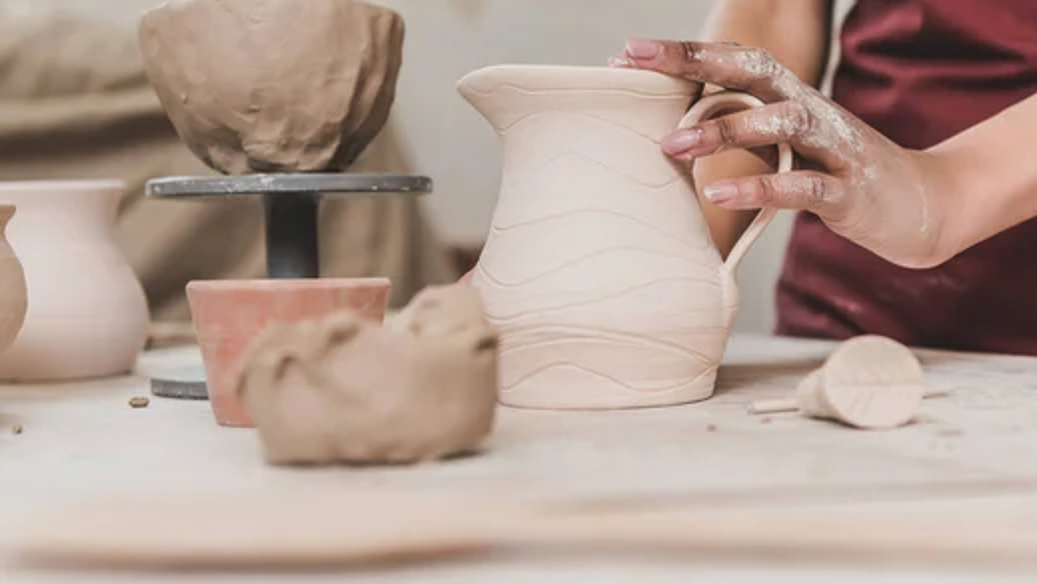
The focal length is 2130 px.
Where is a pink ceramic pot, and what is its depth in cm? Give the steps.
Position in the image: (262, 311)
Edges: (200, 351), (384, 279)
Span in the image = sqrt((384 - 200)**2 + (351 - 279)**2) = 198 px
Physical span ~ 9.1 cm
Depth = focal length * physical span / span in the image = 2130 * 9.1 / 198 = 97.9 cm
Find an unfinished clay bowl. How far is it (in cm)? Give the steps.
Position in the image: (274, 77)
Edges: (146, 67), (394, 85)
Span in the image = sqrt((394 - 146)**2 + (85 - 67)**2) = 249 px
Physical span ~ 12.9 cm
Depth = focal length * physical span / span in the image = 2130 * 12.9 / 249 = 110.3 cm
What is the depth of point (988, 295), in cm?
137.5
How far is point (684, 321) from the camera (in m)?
1.031
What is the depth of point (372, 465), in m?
0.870
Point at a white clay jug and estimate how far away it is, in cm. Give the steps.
Position in the image: (602, 239)
Edges: (578, 71), (626, 407)
Span in the image = sqrt((626 - 578)**2 + (407 - 71)**2) = 339 px
Physical span ~ 16.5 cm
Depth = focal length * physical span / span in the image = 2130 * 16.5 / 339 = 103.7 cm
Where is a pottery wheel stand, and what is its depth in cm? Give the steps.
Position in the image: (280, 227)
Edges: (150, 381), (400, 175)
Span in the image = sqrt((400 - 150)**2 + (381 - 175)**2) = 324 px
Physical span ~ 17.4 cm
Depth = focal length * physical span / span in the image = 2130 * 17.4 / 324 = 114.4 cm
